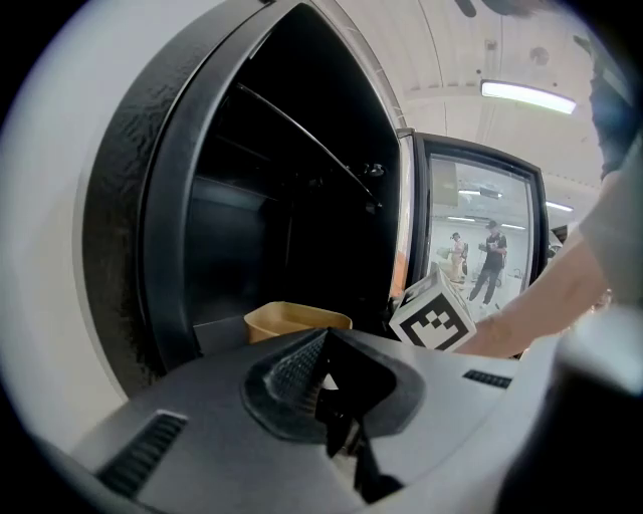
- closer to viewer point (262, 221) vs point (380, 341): point (380, 341)
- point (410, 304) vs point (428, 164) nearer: point (410, 304)
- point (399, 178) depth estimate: 28.1 centimetres
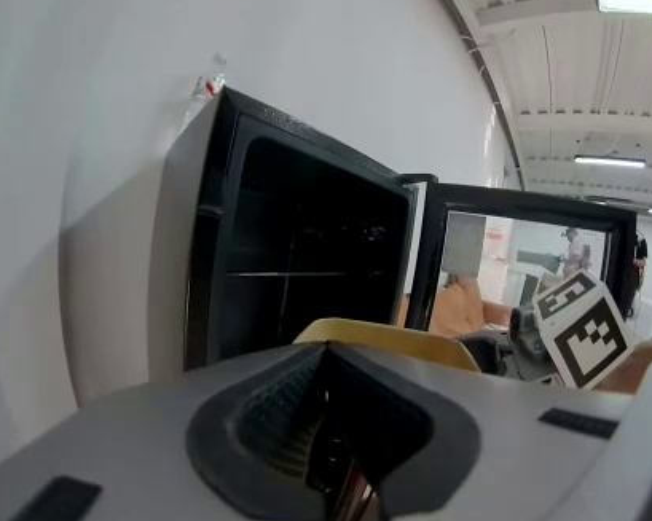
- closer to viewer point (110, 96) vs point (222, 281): point (222, 281)
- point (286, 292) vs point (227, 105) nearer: point (227, 105)
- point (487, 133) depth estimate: 199.1 centimetres
